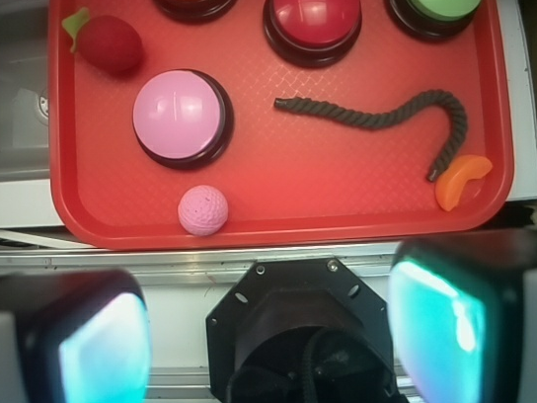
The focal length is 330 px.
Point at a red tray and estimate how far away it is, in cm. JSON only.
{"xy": [303, 179], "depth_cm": 29.1}
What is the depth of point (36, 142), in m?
0.29
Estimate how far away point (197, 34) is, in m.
0.29
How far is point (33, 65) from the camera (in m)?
0.30
